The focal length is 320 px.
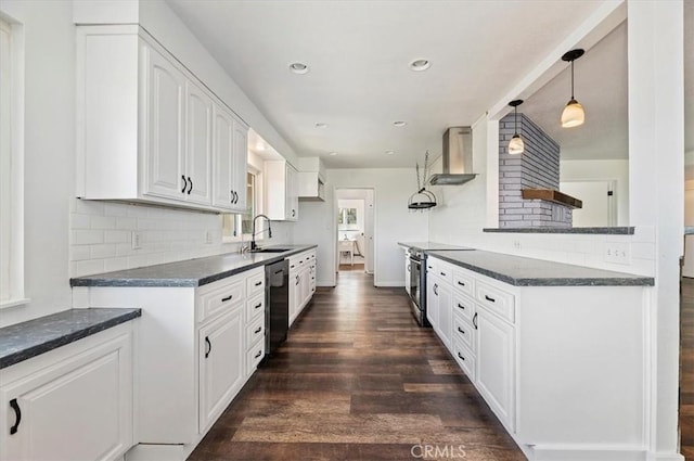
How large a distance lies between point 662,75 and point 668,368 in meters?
1.40

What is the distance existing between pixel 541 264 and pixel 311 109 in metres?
2.61

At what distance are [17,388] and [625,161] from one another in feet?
27.4

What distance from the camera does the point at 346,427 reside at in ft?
6.09

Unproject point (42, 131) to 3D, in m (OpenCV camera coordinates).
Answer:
(-1.36, -0.44, 1.44)

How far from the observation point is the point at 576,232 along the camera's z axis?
2127mm

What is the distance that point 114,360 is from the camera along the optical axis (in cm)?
141

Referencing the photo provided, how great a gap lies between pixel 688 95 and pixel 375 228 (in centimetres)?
455

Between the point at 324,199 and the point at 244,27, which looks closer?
the point at 244,27

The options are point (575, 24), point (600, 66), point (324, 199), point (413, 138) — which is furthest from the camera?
point (324, 199)

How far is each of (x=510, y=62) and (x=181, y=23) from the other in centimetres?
234

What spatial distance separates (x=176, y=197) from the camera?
1950 mm

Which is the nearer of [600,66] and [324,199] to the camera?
[600,66]

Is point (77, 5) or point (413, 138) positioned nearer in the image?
point (77, 5)

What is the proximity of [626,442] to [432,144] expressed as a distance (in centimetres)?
407

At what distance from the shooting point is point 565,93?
324cm

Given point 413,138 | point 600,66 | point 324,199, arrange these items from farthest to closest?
point 324,199 > point 413,138 > point 600,66

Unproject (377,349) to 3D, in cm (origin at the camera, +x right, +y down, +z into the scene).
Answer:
(29, 112, 302)

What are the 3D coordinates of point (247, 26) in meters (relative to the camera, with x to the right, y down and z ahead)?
(-0.63, -1.30, 2.04)

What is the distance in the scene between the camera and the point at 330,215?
6.51 meters

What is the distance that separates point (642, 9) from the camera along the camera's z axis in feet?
5.32

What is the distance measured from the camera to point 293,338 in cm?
334

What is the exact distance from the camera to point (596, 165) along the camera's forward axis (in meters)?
6.21
